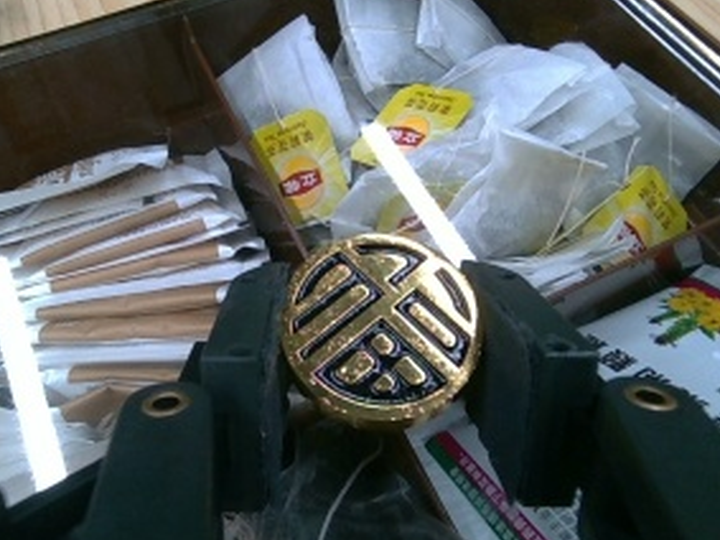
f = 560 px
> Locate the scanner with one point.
I can't see the scanner here.
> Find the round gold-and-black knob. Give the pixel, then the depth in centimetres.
(380,327), 9.3 centimetres
